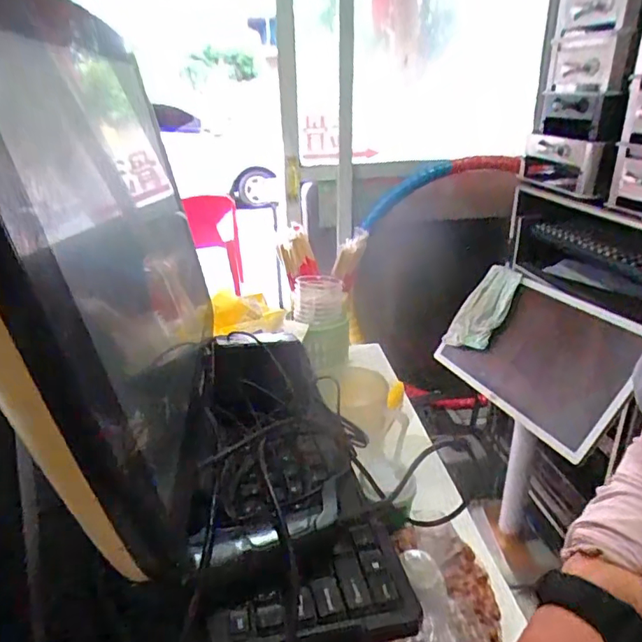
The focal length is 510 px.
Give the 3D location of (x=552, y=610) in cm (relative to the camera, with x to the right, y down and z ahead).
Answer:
(13.9, 17.3, 30.5)

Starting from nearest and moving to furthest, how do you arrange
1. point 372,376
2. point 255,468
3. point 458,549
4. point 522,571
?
point 255,468 → point 458,549 → point 372,376 → point 522,571

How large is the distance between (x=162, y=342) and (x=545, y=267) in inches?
39.84

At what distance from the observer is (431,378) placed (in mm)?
1820

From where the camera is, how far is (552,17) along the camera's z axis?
1357mm

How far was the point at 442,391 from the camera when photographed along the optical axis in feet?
5.999

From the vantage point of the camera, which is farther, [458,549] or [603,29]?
[603,29]

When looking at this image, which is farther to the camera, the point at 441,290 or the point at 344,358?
the point at 441,290

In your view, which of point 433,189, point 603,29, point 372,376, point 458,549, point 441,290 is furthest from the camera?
point 441,290

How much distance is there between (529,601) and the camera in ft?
4.400

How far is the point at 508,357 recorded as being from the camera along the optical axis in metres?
1.291

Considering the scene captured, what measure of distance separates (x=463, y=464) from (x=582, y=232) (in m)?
0.743

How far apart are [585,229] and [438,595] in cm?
116.1

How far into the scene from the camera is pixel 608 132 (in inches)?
44.81

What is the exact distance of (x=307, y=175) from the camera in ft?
5.233

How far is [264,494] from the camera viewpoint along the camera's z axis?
417 millimetres

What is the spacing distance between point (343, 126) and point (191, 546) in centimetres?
146.2

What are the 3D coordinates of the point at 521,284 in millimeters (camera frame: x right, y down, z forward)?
(503, -90, 1280)

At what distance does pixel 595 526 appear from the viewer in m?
0.333

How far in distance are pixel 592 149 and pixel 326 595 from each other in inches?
46.73

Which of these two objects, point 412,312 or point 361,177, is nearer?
point 361,177

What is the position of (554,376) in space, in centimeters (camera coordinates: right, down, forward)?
(57.9, 13.8, 126.3)

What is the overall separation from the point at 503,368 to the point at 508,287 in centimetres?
20.5
